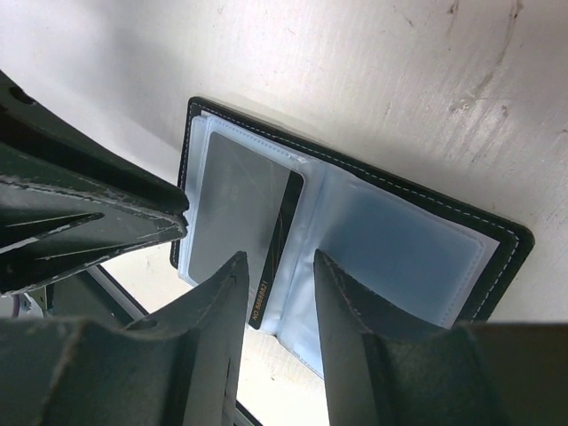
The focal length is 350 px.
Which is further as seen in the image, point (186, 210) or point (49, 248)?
point (186, 210)

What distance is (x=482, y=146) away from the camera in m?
0.11

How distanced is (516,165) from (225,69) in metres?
0.12

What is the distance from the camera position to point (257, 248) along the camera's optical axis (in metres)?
0.16

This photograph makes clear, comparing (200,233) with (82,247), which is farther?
(200,233)

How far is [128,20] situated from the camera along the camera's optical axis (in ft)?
0.63

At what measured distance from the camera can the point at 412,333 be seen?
0.07 meters

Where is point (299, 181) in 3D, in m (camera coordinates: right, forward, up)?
(0.006, 0.143, 0.015)

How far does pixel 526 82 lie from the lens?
0.325 feet

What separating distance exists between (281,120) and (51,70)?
212mm

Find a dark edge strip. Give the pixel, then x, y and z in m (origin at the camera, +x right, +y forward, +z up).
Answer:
[270,267], at (-0.007, 0.161, -0.023)

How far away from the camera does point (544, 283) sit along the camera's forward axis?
10.9 cm

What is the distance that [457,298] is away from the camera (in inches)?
4.81

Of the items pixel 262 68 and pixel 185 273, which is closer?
pixel 262 68

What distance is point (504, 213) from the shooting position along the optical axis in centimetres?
11.1

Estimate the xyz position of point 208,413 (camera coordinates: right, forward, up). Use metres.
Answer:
(-0.017, 0.075, -0.042)

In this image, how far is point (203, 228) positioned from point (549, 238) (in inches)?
5.74

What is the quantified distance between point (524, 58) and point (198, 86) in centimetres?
13.7
